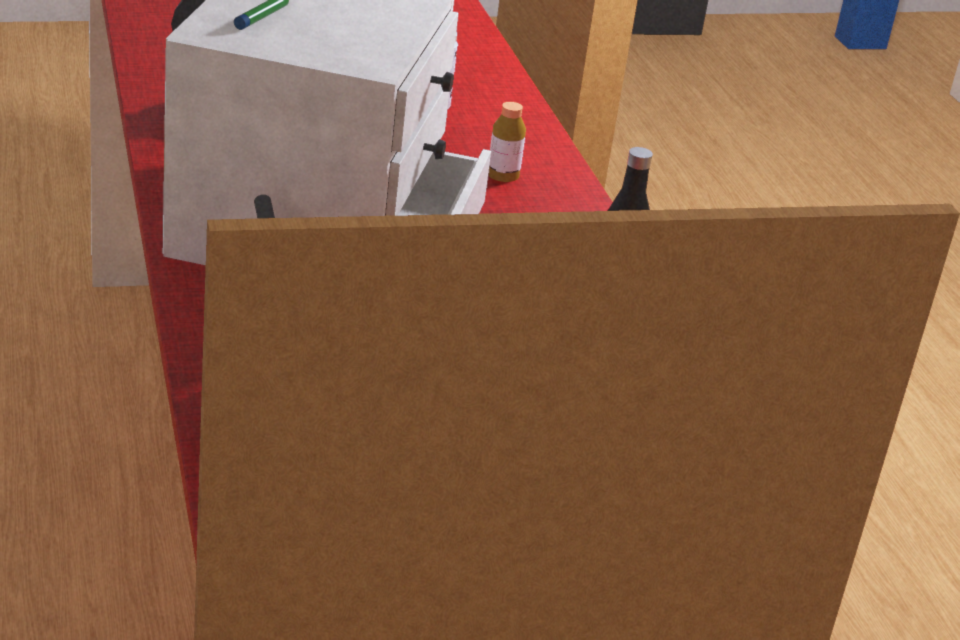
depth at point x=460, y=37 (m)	2.94
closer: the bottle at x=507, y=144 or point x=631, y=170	point x=631, y=170
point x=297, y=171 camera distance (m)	2.07
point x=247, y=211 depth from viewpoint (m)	2.11
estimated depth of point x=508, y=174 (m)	2.47
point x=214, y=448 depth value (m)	1.51
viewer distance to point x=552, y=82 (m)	3.62
